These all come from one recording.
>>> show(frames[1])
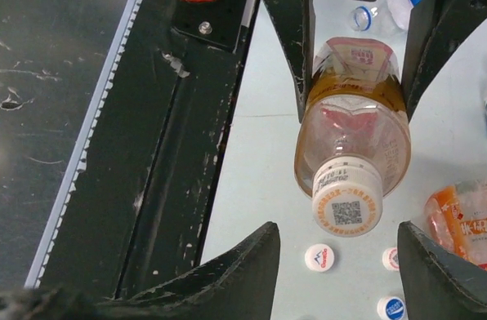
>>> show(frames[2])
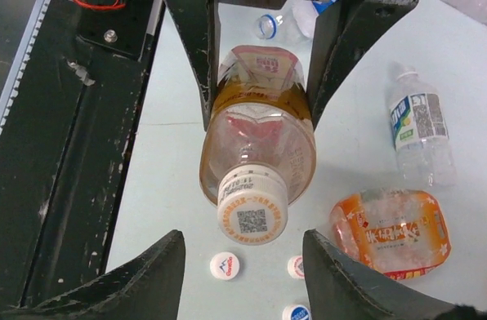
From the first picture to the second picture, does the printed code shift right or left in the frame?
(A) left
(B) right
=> A
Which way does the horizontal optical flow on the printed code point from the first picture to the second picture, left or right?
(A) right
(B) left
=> B
